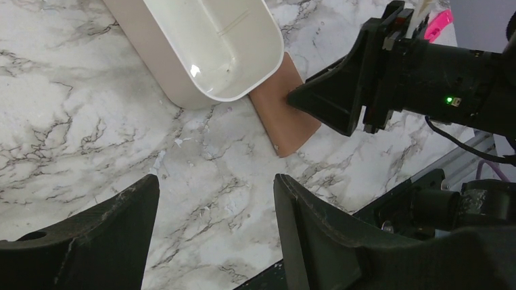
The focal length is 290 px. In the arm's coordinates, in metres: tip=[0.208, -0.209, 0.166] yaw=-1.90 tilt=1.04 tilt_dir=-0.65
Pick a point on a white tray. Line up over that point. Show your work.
White tray: at (198, 24)
Where the gripper would land: (147, 174)
Error right in the image ≈ 0.048 m
Error up in the image ≈ 0.158 m
Image right, in the arm's axes = (cos(yaw), sin(yaw)) = (cos(-1.90), sin(-1.90)) = (-0.323, -0.946)
Image up, in the arm's axes = (-sin(yaw), cos(yaw)) = (0.946, -0.323)
Move = error right × image right + error up × image up = 0.048 × (-0.323, -0.946) + 0.158 × (0.946, -0.323) = (0.134, -0.096) m
Goal = tip + move = (0.208, -0.209) + (0.134, -0.096) = (0.342, -0.305) m
Length of the move = √(0.134² + (-0.096)²) = 0.165 m
Lined up to begin with (within 0.02 m)? 0.165 ≥ 0.02, so no
